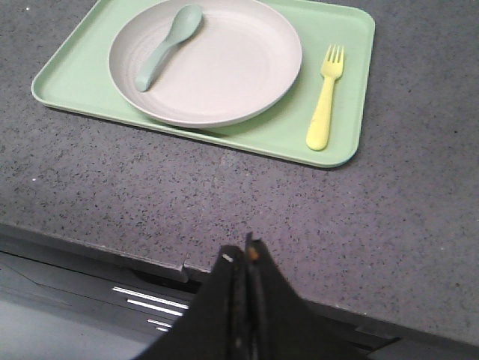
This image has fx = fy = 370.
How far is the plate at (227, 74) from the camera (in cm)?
42.0
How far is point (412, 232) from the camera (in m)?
0.337
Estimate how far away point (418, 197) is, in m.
0.356
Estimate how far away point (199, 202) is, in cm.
35.8
